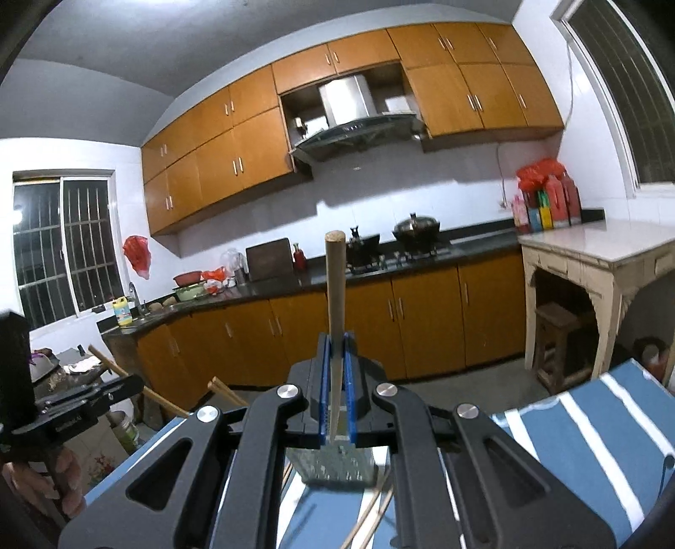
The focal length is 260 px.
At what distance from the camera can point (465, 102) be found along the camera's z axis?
1.26m

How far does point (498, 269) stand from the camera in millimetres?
1245

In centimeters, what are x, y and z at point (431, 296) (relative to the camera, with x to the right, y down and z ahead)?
(52.3, 12.2, 137.0)

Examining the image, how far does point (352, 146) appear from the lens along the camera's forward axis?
170.3 cm

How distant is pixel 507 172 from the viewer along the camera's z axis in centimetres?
159.5

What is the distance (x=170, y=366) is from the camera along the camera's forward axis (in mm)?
1489

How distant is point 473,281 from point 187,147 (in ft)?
7.82

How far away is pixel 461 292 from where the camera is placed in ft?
4.35

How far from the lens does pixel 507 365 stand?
132.2 cm

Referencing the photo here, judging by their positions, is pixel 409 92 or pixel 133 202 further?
pixel 133 202

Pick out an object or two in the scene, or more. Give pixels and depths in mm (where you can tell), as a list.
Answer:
- chopstick [336, 304]
- green utensil basket [333, 467]: 311 mm
- bench [591, 456]

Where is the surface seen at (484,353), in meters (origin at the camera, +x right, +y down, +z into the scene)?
(0.909, 0.489, 1.366)

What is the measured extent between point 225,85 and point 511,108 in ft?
7.22

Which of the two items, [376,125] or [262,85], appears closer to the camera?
[376,125]

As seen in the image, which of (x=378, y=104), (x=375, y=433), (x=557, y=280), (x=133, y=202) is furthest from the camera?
(x=133, y=202)

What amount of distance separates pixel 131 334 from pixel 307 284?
1.23m

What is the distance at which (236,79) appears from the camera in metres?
1.57

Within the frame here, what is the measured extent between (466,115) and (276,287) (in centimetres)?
170.0
